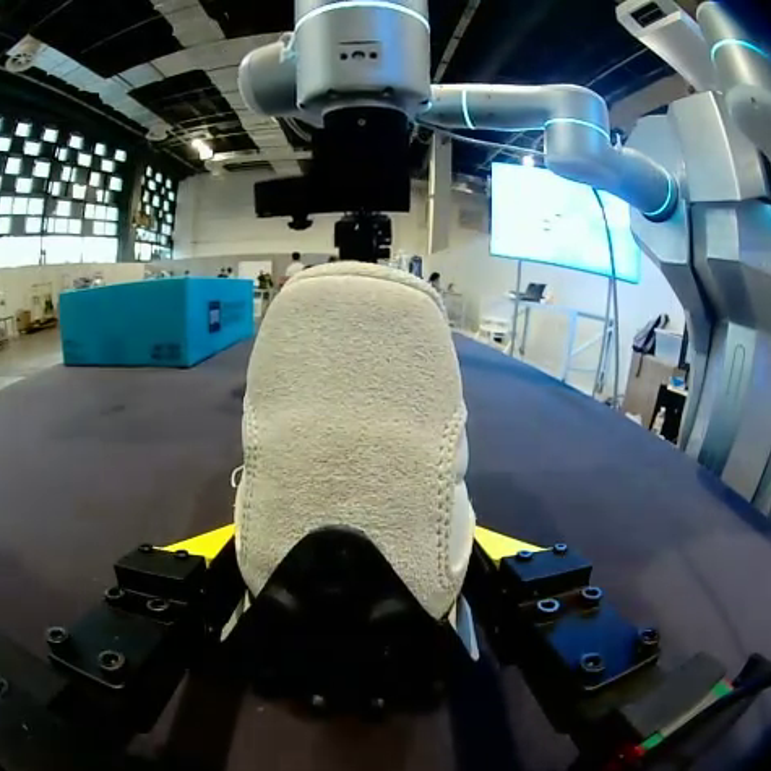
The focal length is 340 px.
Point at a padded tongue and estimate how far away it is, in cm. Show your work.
Location: (353, 404)
Endpoints: (244, 426), (465, 446)
Size in pixels = sqrt((465 - 244)^2 + (446 - 426)^2) = 222 px
Actual size ≈ 5.8 cm
Depth = focal length * actual size / size in pixels = 340 * 5.8 / 222 = 8.9 cm
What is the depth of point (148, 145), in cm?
463.0
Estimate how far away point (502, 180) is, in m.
1.674
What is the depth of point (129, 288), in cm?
43.6
